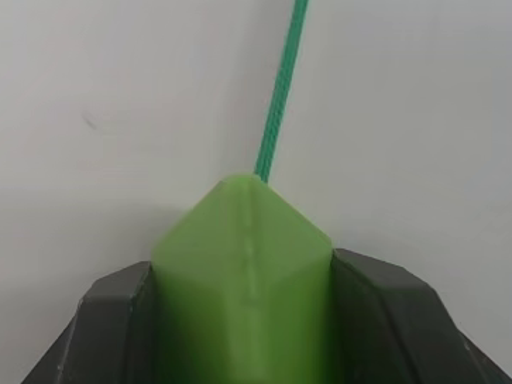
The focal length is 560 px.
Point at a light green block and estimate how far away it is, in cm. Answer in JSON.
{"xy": [241, 267], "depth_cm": 7.9}
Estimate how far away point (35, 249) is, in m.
0.107
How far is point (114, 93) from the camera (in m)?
0.110
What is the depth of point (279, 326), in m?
0.076
